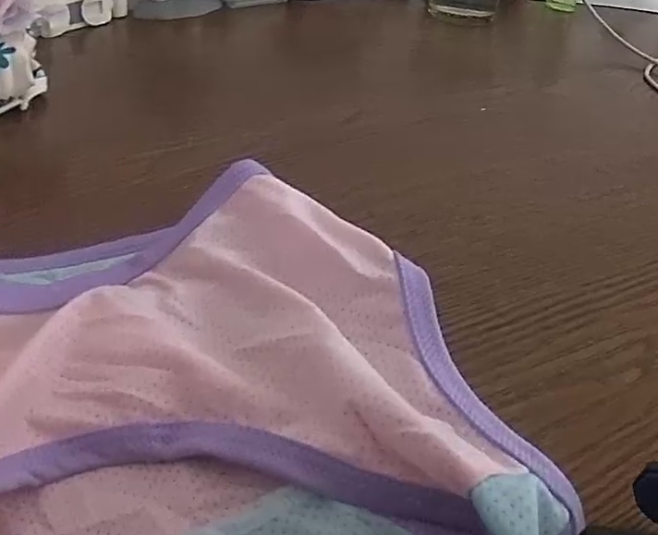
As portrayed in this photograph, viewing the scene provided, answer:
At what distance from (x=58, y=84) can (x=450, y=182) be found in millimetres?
296

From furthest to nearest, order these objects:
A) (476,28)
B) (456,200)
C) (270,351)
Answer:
(476,28)
(456,200)
(270,351)

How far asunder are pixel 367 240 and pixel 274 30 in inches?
13.62

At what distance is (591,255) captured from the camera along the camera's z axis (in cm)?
28.5

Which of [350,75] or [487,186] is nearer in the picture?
[487,186]

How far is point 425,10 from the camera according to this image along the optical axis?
2.004 ft

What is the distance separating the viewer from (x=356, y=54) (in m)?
0.489

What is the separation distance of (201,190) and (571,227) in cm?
17.3

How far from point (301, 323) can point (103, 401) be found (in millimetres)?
67

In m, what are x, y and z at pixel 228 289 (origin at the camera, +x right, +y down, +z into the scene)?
(-0.035, 0.007, 0.239)

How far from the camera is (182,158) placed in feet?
1.146

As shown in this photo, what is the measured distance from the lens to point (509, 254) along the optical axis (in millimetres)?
282

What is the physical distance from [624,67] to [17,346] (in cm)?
50.2

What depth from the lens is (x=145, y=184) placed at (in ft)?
1.071

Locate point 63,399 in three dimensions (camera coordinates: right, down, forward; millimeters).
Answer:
(-82, 36, 195)

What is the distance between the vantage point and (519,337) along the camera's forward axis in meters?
0.239

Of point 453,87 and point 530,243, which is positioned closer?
point 530,243

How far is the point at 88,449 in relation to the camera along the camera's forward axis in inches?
7.34

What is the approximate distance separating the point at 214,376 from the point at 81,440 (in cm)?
4.4

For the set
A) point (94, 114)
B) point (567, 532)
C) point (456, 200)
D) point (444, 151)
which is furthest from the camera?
point (94, 114)

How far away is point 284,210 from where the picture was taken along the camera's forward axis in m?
0.261

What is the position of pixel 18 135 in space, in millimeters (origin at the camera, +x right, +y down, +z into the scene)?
(-192, -88, 386)

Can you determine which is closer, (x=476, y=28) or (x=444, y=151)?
(x=444, y=151)
